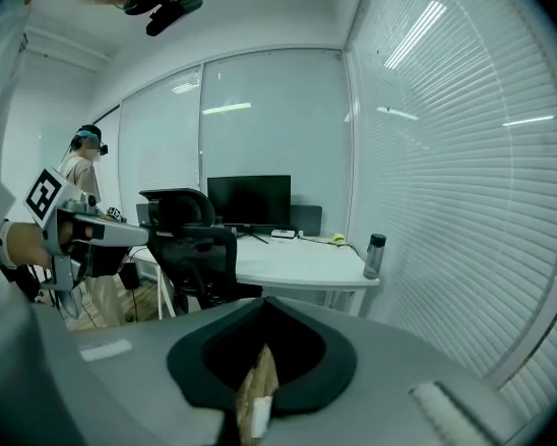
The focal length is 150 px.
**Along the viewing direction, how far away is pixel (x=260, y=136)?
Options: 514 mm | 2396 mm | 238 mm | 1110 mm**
1110 mm

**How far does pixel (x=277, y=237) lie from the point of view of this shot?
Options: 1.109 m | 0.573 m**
1.109 m

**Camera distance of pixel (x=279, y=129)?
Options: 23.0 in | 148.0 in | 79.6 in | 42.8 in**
42.8 in

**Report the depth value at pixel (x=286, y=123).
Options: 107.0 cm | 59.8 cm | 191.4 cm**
107.0 cm

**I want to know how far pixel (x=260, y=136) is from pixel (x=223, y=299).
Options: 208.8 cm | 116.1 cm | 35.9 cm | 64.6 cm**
116.1 cm

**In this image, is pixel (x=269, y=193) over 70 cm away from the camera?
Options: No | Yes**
Yes

